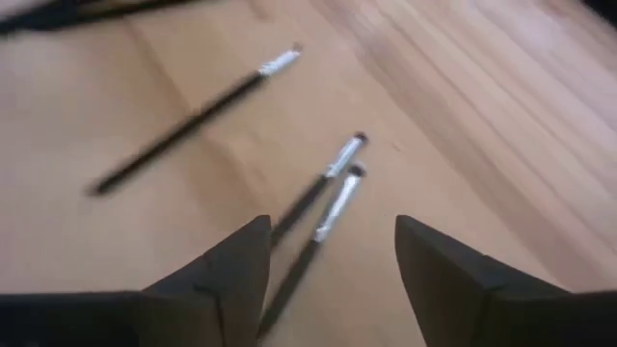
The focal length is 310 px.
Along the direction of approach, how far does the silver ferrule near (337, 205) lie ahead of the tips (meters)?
0.045 m.
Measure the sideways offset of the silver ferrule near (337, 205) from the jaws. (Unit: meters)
0.005 m right.
